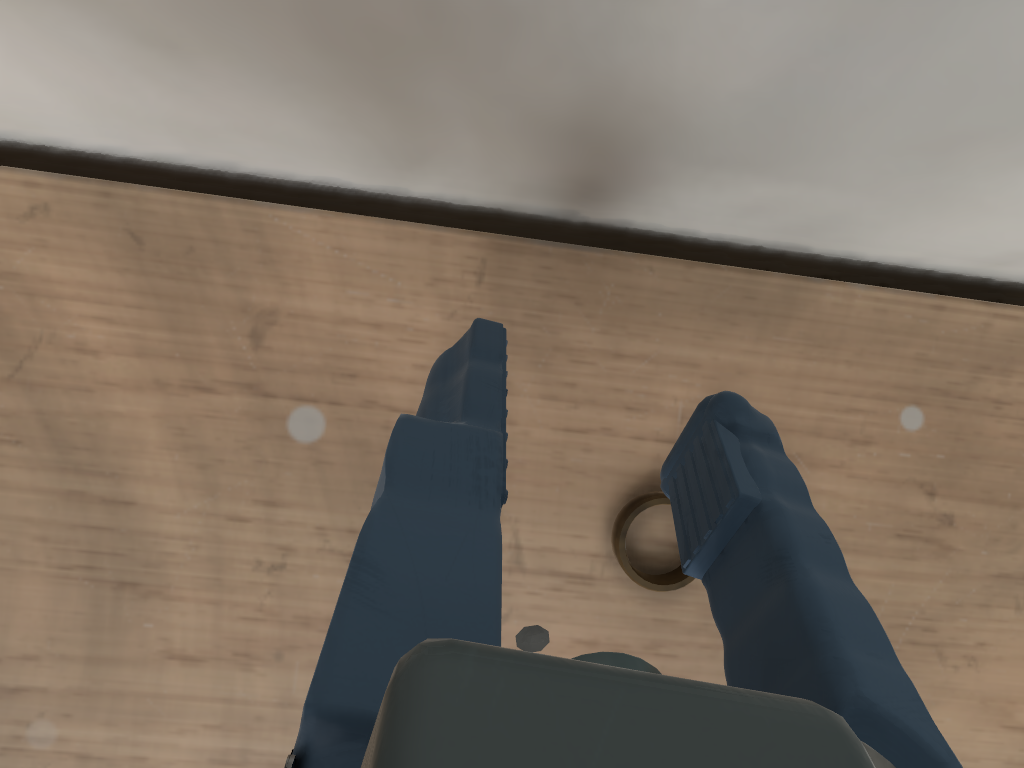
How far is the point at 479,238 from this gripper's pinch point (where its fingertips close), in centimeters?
6.9

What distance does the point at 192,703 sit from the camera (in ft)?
0.613

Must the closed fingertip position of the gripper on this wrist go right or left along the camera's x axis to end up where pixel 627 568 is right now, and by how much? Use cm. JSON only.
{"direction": "right", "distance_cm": 4.8}

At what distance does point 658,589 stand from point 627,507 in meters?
0.031

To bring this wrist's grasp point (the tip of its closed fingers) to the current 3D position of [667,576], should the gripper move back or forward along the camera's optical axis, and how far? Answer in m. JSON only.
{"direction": "forward", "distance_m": 0.045}

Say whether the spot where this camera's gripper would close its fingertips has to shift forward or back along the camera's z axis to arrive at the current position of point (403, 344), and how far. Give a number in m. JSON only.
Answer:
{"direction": "forward", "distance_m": 0.042}

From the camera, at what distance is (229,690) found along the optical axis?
0.616ft

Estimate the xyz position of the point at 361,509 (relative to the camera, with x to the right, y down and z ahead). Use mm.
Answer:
(-56, 47, 191)

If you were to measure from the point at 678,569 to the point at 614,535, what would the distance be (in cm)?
3.0

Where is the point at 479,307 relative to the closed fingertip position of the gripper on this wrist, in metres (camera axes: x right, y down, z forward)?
(-0.007, -0.026, 0.044)

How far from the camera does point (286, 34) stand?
4.47 inches

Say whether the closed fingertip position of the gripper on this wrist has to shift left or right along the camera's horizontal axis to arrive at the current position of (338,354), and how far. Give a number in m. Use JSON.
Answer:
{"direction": "left", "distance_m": 0.060}

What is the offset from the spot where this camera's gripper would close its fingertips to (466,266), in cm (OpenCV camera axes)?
(-1.2, -4.2, 4.4)

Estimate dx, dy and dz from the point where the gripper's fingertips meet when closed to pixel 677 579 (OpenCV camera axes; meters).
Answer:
(0.067, 0.076, 0.040)

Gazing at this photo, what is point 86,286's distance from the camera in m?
0.186

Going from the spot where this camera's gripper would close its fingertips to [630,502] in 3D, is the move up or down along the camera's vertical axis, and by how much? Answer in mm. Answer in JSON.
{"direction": "down", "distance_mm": 48}

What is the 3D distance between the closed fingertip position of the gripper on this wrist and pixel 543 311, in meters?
0.055

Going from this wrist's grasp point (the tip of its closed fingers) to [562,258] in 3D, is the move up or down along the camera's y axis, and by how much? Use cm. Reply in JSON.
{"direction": "up", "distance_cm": 4.5}

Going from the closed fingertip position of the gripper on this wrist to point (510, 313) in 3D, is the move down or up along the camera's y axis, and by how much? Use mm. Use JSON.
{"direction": "up", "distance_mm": 24}
